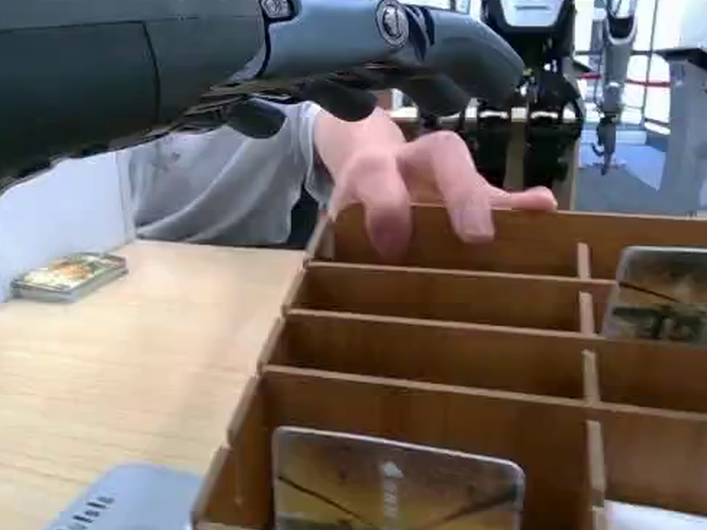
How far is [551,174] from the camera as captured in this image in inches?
82.72

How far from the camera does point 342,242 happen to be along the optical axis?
27.8 centimetres

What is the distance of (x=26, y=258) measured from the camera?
0.53 metres

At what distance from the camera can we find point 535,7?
6.086 ft
